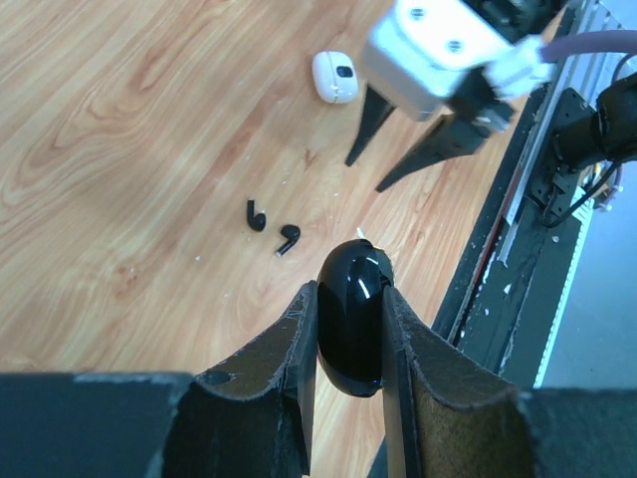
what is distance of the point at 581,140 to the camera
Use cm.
From the viewpoint of this photo, the point at 581,140 is 52.0 centimeters away.

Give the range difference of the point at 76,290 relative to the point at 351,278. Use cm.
The front-to-back separation from the point at 351,278 back to the point at 76,290 is 20.8 centimeters.

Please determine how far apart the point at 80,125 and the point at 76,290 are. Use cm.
The segment joining the point at 80,125 and the point at 76,290 has a length of 13.3 centimeters.

